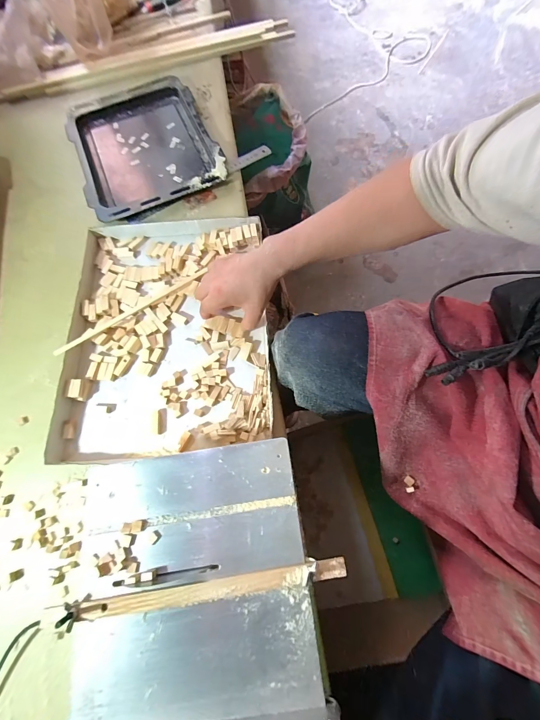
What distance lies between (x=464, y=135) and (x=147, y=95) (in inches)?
29.62

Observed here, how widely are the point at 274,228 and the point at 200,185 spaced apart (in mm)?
727

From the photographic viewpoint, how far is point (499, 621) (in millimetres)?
305

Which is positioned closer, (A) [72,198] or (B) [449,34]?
(A) [72,198]

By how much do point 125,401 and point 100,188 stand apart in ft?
1.45

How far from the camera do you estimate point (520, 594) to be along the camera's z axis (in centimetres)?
30.7

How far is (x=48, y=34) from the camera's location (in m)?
0.74

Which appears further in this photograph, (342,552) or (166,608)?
(342,552)

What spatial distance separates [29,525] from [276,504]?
13.55 inches

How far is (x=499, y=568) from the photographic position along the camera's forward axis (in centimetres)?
31.0

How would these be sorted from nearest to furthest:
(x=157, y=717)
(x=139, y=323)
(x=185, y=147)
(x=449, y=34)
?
(x=157, y=717) → (x=139, y=323) → (x=185, y=147) → (x=449, y=34)

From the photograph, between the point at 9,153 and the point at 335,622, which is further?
the point at 9,153

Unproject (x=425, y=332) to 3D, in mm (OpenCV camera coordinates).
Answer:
(190, -35, 345)

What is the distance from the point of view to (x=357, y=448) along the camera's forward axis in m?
0.66

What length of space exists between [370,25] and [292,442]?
2.63 m

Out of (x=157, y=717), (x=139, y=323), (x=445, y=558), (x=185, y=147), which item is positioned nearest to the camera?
(x=157, y=717)

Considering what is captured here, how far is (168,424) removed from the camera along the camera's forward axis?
17.08 inches

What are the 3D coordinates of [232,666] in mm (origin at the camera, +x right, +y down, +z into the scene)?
(-32, 273, 270)

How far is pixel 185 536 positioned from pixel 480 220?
1.382 feet

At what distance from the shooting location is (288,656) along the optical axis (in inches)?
10.65

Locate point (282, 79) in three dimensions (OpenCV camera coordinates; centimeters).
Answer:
(7.2, -158.1, 158.7)

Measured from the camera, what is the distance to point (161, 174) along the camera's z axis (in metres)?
0.59

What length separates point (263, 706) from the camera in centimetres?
26.1
